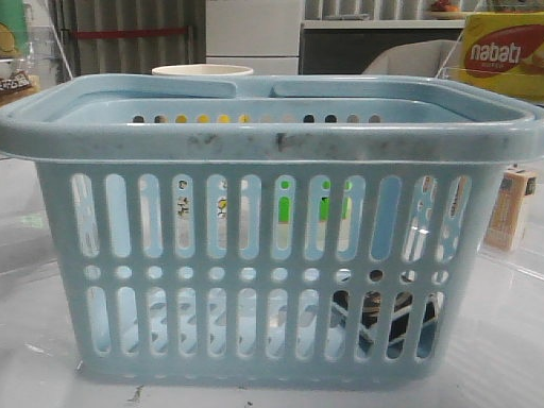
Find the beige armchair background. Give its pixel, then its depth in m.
(428, 60), 1.628 m
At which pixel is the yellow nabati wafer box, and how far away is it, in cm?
(517, 54), 58.5 cm
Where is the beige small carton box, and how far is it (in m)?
(521, 185), 0.523 m
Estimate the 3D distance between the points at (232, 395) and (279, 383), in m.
0.04
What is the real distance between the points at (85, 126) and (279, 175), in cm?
10.5
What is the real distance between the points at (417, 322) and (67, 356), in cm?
25.0
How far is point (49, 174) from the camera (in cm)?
30.0
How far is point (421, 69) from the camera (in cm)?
162.0
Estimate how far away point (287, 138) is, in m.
0.26
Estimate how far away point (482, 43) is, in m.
0.61
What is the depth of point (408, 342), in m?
0.34
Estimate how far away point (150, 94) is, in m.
0.47
